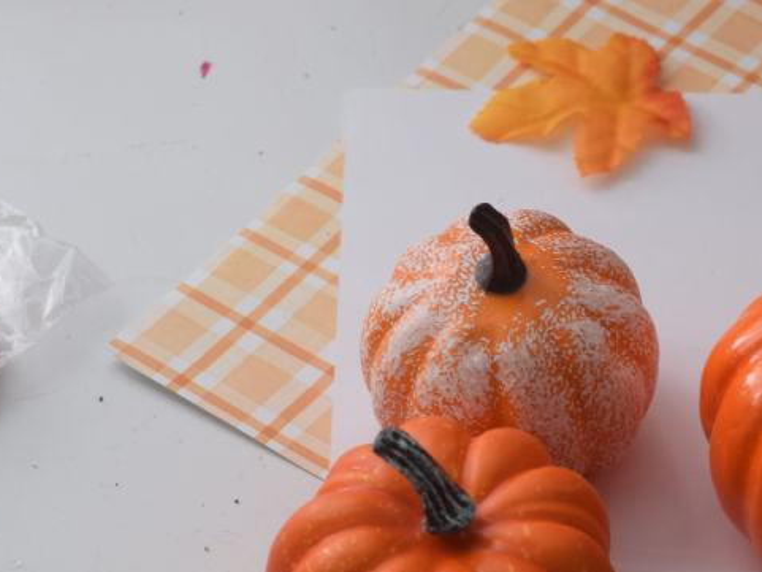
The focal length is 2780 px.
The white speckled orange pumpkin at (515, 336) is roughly 0.071 m across.
